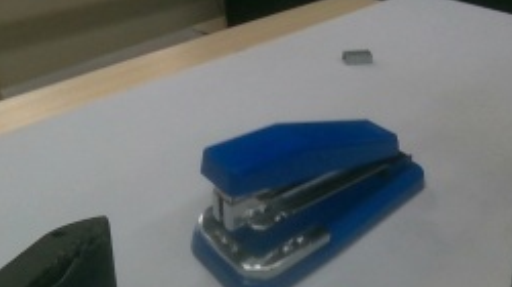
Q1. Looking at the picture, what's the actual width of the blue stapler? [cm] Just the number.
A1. 7.1

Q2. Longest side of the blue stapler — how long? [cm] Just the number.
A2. 11.5

